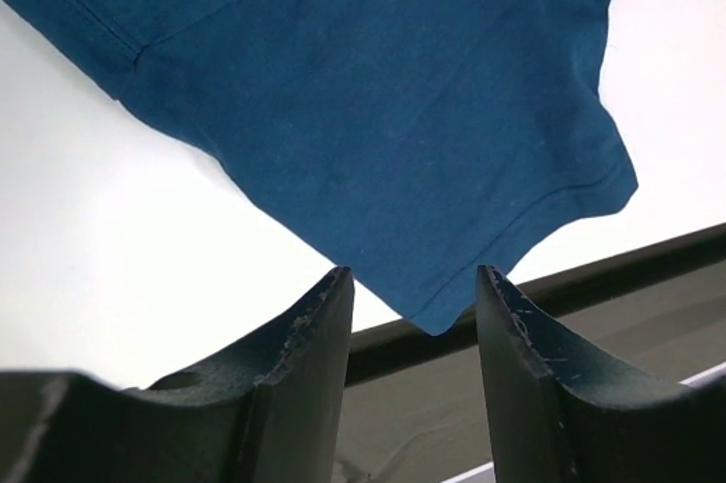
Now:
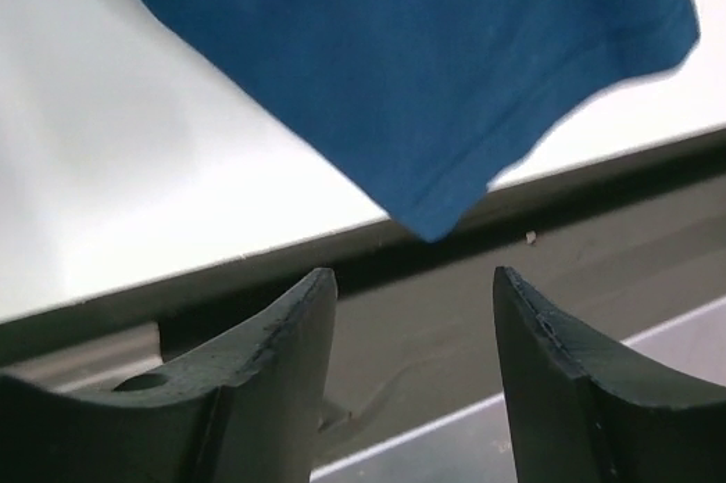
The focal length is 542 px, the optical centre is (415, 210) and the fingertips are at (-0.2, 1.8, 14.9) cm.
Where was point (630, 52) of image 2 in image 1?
[584, 199]
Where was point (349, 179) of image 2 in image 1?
[373, 293]
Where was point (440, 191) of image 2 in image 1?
[442, 298]
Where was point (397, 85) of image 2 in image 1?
[410, 229]
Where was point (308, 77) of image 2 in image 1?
[347, 228]
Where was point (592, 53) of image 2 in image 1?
[555, 198]
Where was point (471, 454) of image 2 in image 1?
out of view
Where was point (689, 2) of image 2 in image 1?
[626, 164]
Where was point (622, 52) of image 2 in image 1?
[578, 199]
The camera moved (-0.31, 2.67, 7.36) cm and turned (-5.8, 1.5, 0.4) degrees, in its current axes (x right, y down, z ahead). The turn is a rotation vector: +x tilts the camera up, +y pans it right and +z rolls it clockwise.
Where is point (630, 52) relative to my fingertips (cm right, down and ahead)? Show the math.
Match in image 1: (584, 199)
Lens distortion: small
Without the rotation = (584, 199) rotated by (5.8, -1.5, -0.4) degrees = (569, 143)
Shift in y = 143 - 52 = 91 px
Pixels from centre = 143 - 210 = -67 px
Depth = (focal length × move down - pixels from centre × move ahead) / shift = (542 × 2.67 - (-67) × 7.36) / 91 = (1447.14 - (-493.12)) / 91 = 1940.26 / 91 = 21.3 cm
Right of the camera = (x - centre x) × depth / focal length = (630 - 415) × 21.3 / 542 = 8.4 cm
Down from the camera = (y - centre y) × depth / focal length = (52 - 210) × 21.3 / 542 = -6.2 cm
From the fingertips = (right, down, depth) - fingertips = (8.4, -6.2, 21.3) - (-0.2, 1.8, 14.9) = (8.6, -8.0, 6.4) cm
Between the fingers? no
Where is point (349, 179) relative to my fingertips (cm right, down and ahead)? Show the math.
Match in image 1: (373, 293)
Lens distortion: small
Without the rotation = (373, 293) rotated by (5.8, -1.5, -0.4) degrees = (360, 238)
Shift in y = 238 - 179 = 59 px
Pixels from centre = 238 - 210 = 28 px
Depth = (focal length × move down - pixels from centre × move ahead) / shift = (542 × 2.67 - 28 × 7.36) / 59 = (1447.14 - 206.08) / 59 = 1241.06 / 59 = 21.0 cm
Right of the camera = (x - centre x) × depth / focal length = (349 - 415) × 21.0 / 542 = -2.6 cm
Down from the camera = (y - centre y) × depth / focal length = (179 - 210) × 21.0 / 542 = -1.2 cm
From the fingertips = (right, down, depth) - fingertips = (-2.6, -1.2, 21.0) - (-0.2, 1.8, 14.9) = (-2.4, -3.0, 6.1) cm
Between the fingers? no
